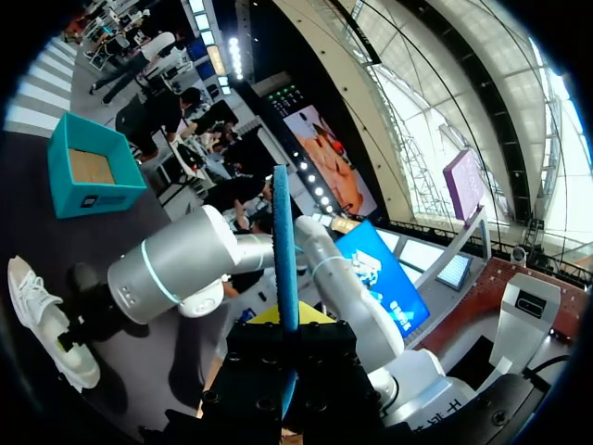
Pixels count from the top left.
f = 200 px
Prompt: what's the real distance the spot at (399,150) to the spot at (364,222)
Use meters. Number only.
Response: 4.56

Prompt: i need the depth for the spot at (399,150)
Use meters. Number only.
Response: 4.75

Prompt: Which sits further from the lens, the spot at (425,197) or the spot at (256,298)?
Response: spot at (425,197)

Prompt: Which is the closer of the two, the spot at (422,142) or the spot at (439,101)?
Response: spot at (439,101)

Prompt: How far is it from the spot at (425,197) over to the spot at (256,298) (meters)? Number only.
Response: 4.93

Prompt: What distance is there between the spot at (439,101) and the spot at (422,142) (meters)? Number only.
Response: 1.29

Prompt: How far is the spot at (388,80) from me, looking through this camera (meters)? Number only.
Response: 3.69

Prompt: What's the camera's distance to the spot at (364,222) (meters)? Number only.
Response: 1.55

